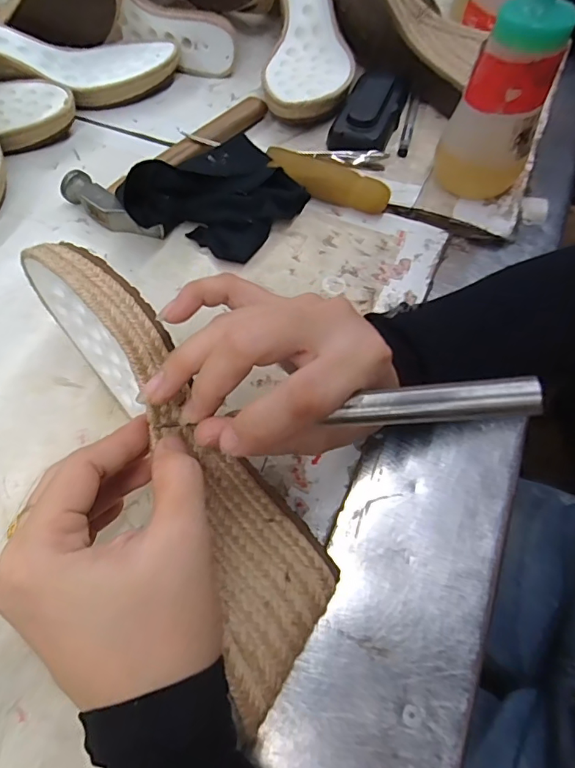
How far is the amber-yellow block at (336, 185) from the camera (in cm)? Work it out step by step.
Edge pixels: (267, 154), (390, 196)
Actual size parallel to the image plane ~ 10.3 cm
Size in the image = sqrt((390 - 267)**2 + (196 - 154)**2) = 130 px
Focal length ~ 490 px
Depth = focal length * actual size / size in the image = 490 * 10.3 / 130 = 38.8 cm
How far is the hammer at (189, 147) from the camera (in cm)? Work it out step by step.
Edge pixels: (60, 194), (265, 110)
Actual size parallel to the image plane ~ 19.1 cm
Size in the image = sqrt((265 - 60)**2 + (194 - 110)**2) = 222 px
Depth = focal length * actual size / size in the image = 490 * 19.1 / 222 = 42.2 cm
